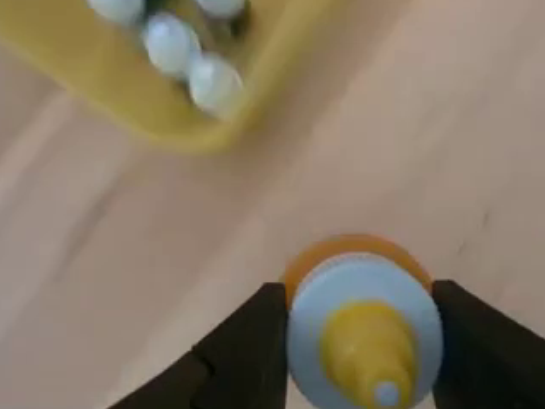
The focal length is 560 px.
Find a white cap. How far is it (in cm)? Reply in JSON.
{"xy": [169, 38], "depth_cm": 18.5}
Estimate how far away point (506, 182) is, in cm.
22.1
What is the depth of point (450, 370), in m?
0.073
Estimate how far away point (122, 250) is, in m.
0.223
